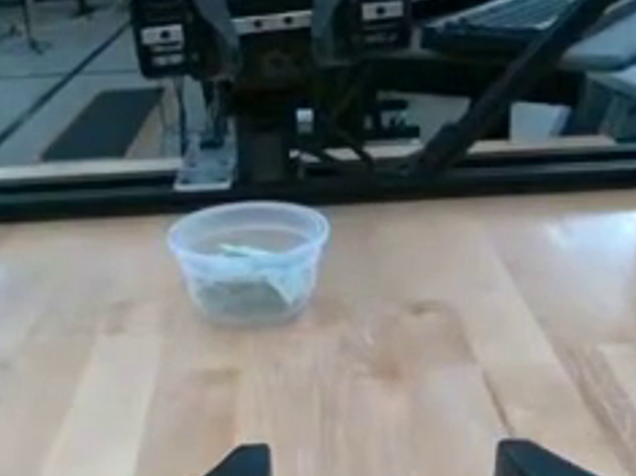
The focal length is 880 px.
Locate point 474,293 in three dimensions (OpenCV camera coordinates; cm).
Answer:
(10.6, 3.8, 59.7)

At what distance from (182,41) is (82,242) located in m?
0.213

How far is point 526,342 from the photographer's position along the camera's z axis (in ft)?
1.744

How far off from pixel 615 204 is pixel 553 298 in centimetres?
20.2

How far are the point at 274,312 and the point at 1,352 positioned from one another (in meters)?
0.177

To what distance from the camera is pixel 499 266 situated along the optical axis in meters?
0.639

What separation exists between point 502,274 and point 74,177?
1.412 ft

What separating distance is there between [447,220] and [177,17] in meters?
0.276

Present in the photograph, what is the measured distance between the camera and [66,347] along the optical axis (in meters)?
0.552

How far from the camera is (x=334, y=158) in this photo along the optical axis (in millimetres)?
816

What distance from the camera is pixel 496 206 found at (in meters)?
0.756

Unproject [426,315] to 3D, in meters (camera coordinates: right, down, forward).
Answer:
(0.070, 0.051, 0.570)

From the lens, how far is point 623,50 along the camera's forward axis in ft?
3.295

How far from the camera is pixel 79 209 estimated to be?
0.783 metres

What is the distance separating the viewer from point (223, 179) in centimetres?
79.0

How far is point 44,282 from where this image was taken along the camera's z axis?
2.140ft

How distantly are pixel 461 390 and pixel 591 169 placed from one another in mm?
375

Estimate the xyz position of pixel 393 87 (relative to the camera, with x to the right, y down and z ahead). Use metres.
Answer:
(0.093, -0.184, 1.114)
